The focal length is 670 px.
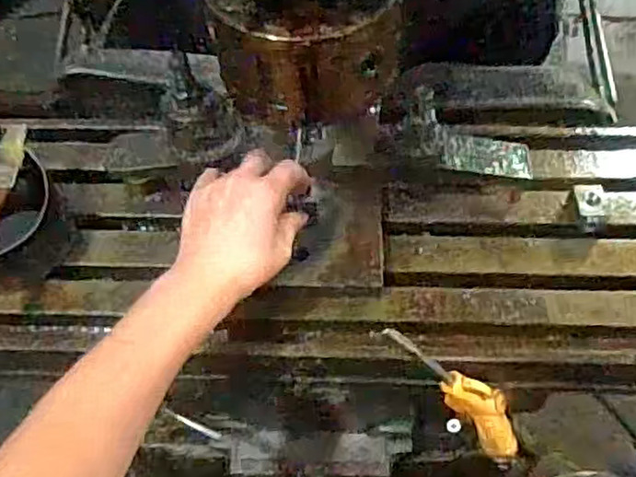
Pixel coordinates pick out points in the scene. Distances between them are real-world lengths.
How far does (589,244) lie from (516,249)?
60 mm

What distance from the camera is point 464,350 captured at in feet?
1.72

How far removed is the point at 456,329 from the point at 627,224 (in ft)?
0.59

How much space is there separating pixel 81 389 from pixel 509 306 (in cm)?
31.9

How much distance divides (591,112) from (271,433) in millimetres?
427

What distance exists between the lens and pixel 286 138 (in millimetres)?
554

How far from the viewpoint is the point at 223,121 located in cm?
53.6

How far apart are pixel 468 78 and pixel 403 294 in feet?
0.74

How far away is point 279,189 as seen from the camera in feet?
1.52

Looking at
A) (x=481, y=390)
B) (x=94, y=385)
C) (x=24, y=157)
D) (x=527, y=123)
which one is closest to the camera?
(x=94, y=385)

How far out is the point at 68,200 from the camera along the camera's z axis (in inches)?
21.87

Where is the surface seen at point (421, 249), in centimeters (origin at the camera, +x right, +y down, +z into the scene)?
(8.6, 0.9, 54.9)

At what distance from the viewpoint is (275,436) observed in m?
0.64

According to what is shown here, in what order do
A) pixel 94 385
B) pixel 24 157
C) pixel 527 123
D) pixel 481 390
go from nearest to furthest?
pixel 94 385 → pixel 481 390 → pixel 24 157 → pixel 527 123

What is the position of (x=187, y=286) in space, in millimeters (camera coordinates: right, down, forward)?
(-82, 31, 422)

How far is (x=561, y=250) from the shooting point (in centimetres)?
54.2

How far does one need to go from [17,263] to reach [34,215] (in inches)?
1.62

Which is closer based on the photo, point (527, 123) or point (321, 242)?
point (321, 242)

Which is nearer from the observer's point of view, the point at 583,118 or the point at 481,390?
the point at 481,390

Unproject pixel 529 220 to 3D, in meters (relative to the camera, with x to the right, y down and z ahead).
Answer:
(0.179, -0.015, 0.559)

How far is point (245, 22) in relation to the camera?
39.6cm

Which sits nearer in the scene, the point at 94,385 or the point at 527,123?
the point at 94,385

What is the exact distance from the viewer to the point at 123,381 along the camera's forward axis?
0.36m
